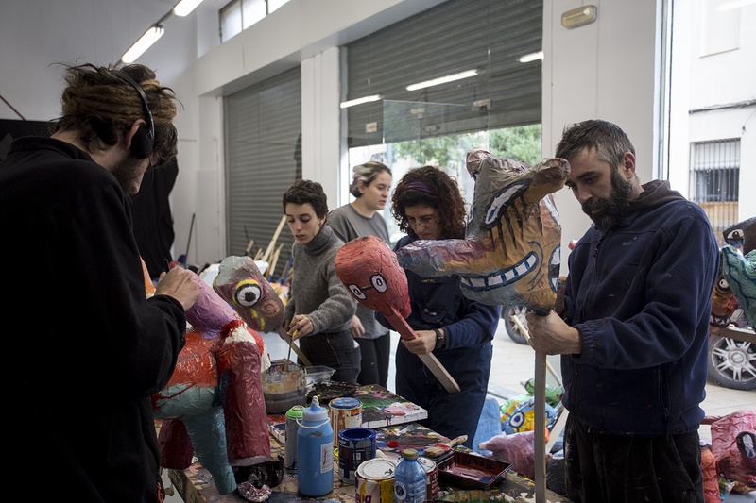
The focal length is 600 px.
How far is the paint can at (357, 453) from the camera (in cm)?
153.0
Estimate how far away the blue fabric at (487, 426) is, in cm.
282.6
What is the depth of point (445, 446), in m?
1.644
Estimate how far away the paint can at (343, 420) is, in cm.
178.9
